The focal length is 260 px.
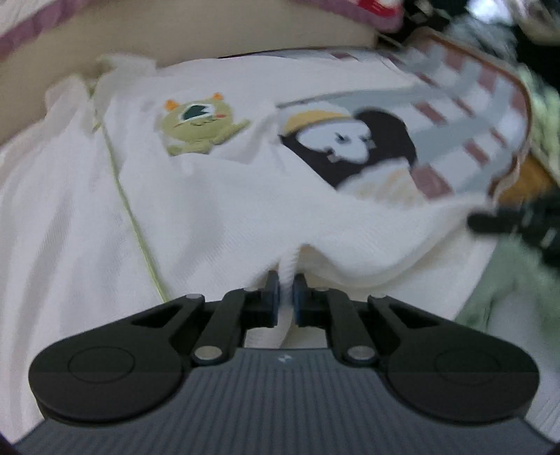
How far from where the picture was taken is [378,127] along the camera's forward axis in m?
0.372

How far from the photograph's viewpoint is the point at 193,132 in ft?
0.965

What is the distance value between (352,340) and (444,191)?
319mm

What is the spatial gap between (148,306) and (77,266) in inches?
3.31

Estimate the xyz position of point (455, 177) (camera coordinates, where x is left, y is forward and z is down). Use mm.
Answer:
(-260, 333, -60)

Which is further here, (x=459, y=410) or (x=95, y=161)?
(x=95, y=161)

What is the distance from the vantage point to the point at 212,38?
1.431 ft

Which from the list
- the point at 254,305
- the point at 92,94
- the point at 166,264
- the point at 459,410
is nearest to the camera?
the point at 459,410

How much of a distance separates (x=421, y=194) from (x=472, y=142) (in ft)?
0.939

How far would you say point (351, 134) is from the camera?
0.347 metres

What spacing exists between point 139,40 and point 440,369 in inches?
22.34

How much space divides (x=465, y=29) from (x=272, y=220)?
87.0cm

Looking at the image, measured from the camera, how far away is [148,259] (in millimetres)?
194

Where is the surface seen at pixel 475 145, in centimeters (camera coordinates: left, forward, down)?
(-39.3, 41.8, -14.8)

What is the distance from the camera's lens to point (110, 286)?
0.174 meters

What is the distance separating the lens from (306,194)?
0.840ft

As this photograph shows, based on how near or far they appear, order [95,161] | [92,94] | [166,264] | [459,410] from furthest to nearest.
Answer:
[92,94]
[95,161]
[166,264]
[459,410]

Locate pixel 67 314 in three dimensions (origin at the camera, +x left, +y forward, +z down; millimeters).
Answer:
(179, 152, 81)

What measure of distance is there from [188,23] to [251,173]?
0.383 m

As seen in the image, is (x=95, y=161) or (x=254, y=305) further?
(x=95, y=161)

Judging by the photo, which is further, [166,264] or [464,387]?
[166,264]

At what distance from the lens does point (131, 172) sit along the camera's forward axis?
9.58 inches

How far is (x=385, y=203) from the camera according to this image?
0.898ft
